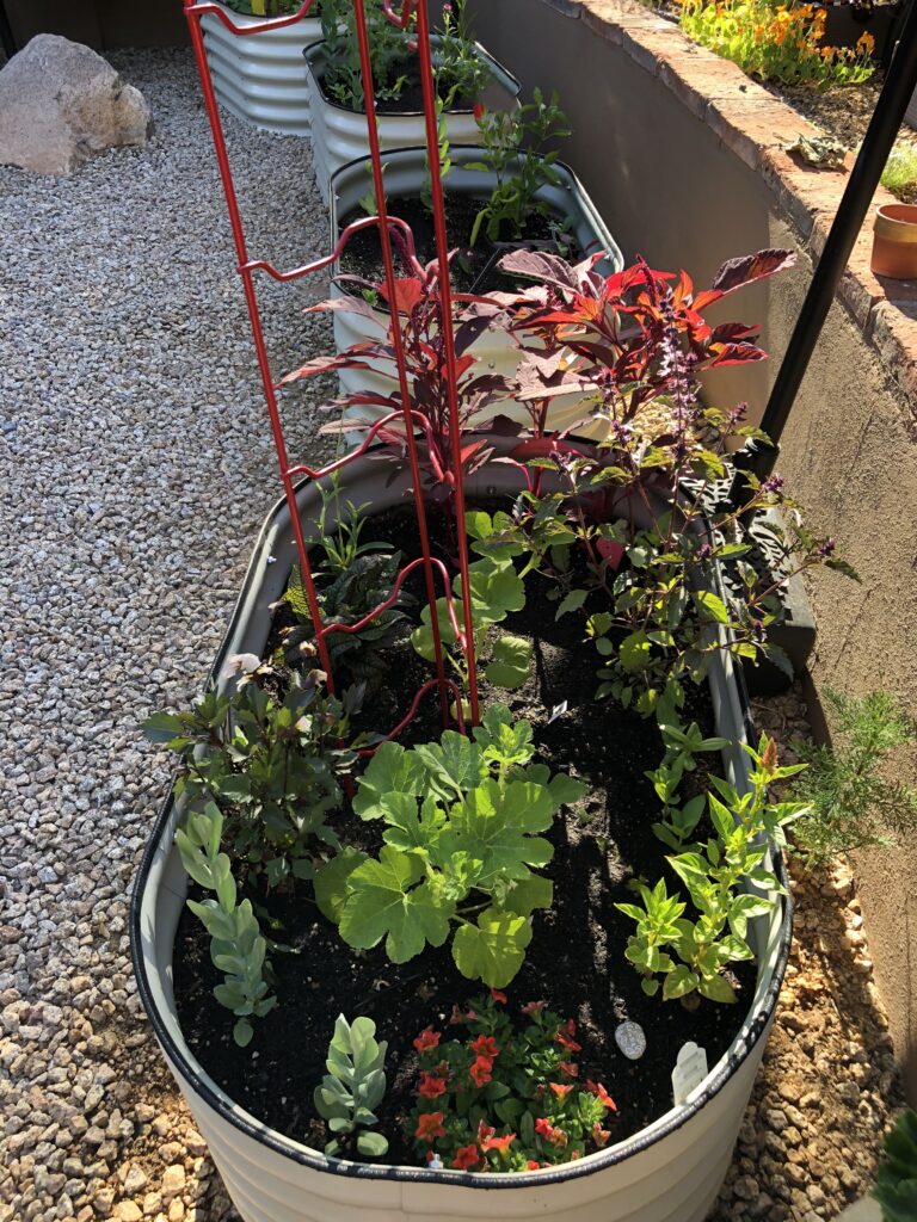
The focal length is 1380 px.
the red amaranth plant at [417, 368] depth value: 1.76 metres
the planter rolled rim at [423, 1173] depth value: 1.25 metres
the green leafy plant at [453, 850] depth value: 1.42 metres
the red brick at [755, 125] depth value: 2.40 metres
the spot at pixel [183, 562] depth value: 2.41 metres
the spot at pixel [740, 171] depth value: 2.41 metres
